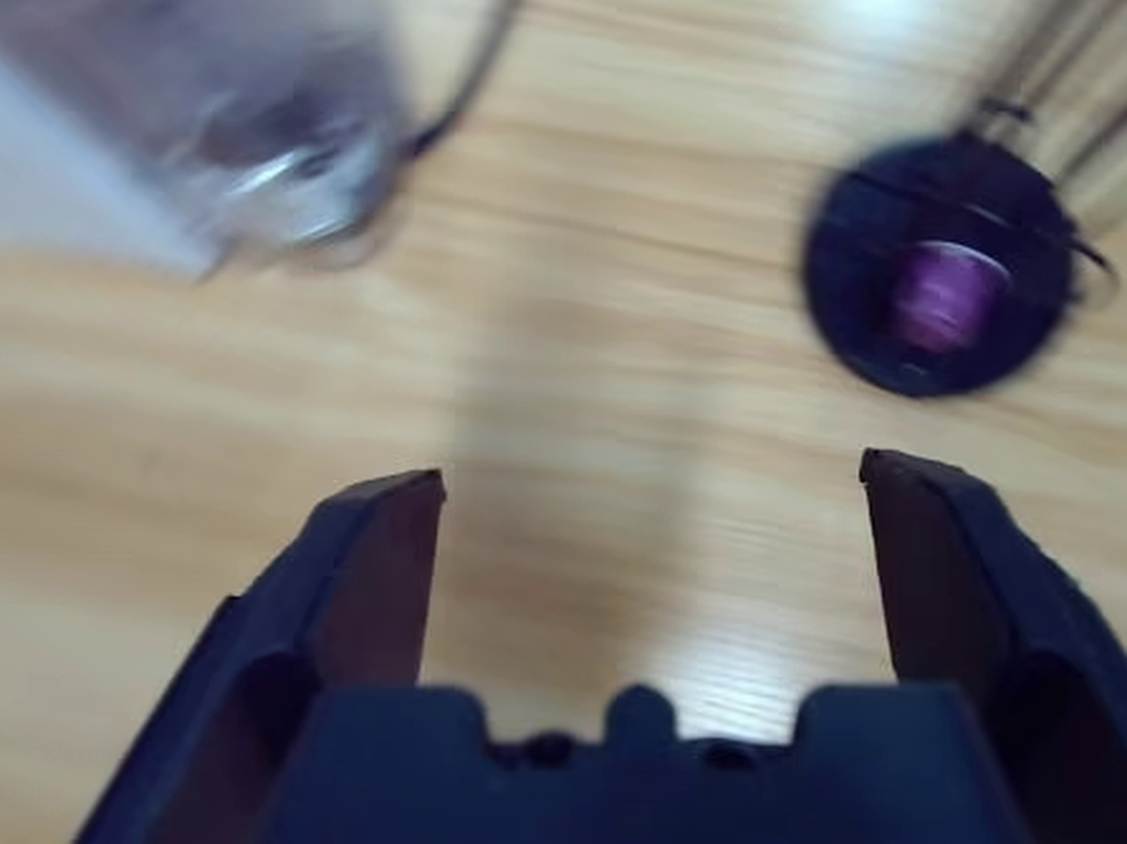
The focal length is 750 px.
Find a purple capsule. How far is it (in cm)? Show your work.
Position in the image: (951, 284)
Opposite edges: (901, 282), (986, 313)
Apparent size = √((986 − 901)² + (313 − 282)²) = 90 px
True size ≈ 3.1 cm
Distance from the camera = focal length × true size / apparent size = 750 × 3.1 / 90 = 25.8 cm
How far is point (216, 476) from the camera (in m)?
0.29
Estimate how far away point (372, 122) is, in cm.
25.7
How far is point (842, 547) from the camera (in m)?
0.29
